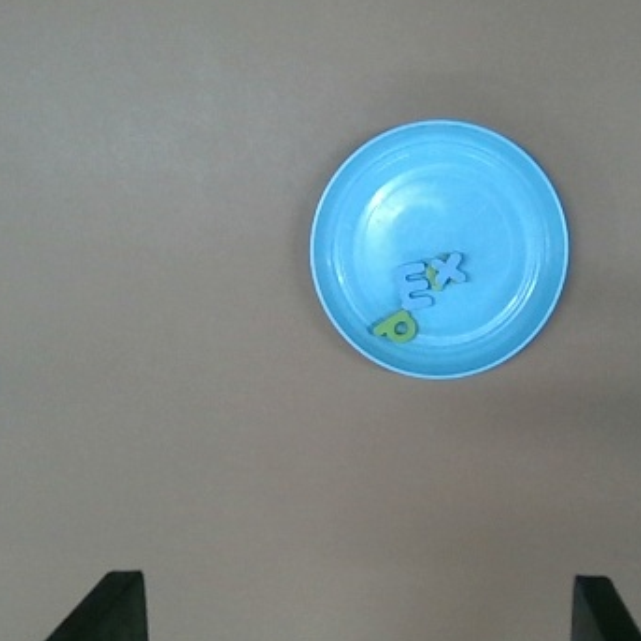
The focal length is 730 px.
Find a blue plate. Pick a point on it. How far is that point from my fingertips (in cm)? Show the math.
Where the fingertips would meet: at (358, 616), depth ≈ 16.4 cm
Blue plate: at (438, 232), depth ≈ 57.9 cm
Ahead = object depth - fingertip depth = 57.9 - 16.4 = 41.5 cm
Right of the fingertips ≈ 3.8 cm
Down from the fingertips ≈ -15.0 cm
Distance = √(ahead² + right² + down²) = √(41.5² + 3.8² + (-15.0)²) = 44.3 cm
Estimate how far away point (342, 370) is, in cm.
60.7
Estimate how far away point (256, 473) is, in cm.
62.4
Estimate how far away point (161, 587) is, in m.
0.646
